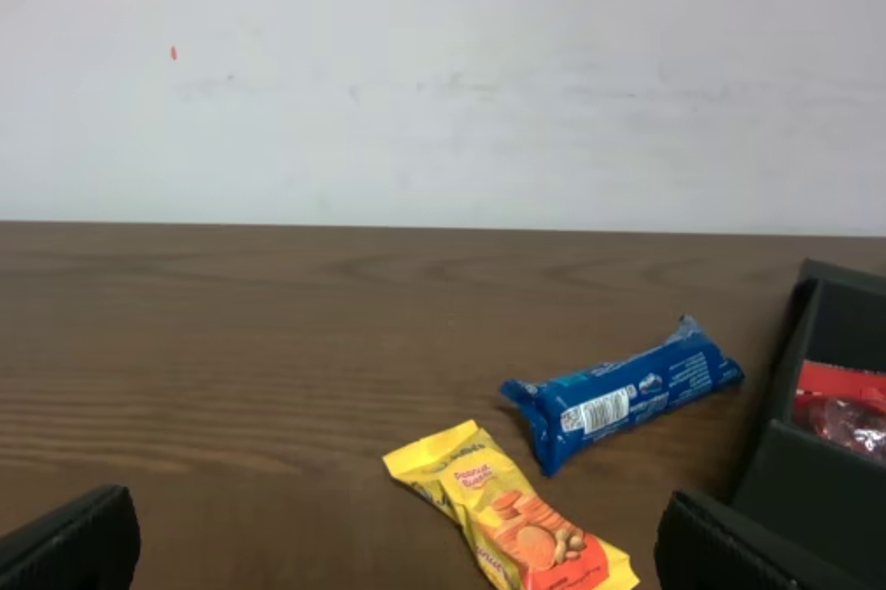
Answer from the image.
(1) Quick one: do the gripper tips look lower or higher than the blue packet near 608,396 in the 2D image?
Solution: lower
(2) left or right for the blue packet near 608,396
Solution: right
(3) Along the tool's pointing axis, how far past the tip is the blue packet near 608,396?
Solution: 19.6 cm
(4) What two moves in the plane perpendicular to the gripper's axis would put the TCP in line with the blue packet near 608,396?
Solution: right 12.2 cm, down 10.8 cm
